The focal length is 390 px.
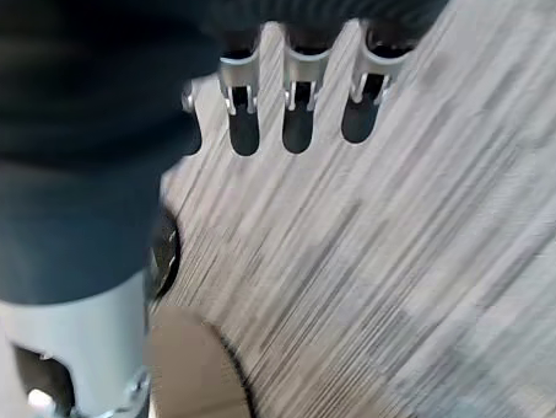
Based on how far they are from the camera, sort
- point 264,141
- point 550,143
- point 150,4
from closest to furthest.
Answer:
point 150,4 < point 550,143 < point 264,141

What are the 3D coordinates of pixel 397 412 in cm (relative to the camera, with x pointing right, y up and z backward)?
(18.6, -32.1, -63.1)

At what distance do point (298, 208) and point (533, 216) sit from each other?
1.224 feet

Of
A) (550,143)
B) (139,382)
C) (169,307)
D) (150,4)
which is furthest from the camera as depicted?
(169,307)

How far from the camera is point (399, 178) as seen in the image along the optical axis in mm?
681

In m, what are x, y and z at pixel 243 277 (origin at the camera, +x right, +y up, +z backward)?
(-0.076, -0.155, -0.867)

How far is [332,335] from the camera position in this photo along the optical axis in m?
0.716

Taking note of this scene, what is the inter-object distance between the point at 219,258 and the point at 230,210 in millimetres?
120

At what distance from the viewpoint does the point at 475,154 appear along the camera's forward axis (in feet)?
2.030

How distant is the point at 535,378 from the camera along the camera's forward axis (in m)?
0.536

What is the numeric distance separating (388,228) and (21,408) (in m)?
1.190

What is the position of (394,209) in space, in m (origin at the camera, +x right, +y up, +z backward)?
(0.191, -0.002, -0.678)

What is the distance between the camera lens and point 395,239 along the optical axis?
67.0 cm

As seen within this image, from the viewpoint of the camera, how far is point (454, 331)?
0.600 m

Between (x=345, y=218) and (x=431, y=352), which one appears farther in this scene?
(x=345, y=218)

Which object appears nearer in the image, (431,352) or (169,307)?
(431,352)

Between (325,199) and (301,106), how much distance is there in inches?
23.63

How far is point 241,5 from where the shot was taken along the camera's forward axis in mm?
65

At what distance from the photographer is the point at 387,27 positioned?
9.8 centimetres

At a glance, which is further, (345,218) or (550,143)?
(345,218)

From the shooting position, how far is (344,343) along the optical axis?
2.296 feet

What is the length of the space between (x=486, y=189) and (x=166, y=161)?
626 millimetres

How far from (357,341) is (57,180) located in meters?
0.701
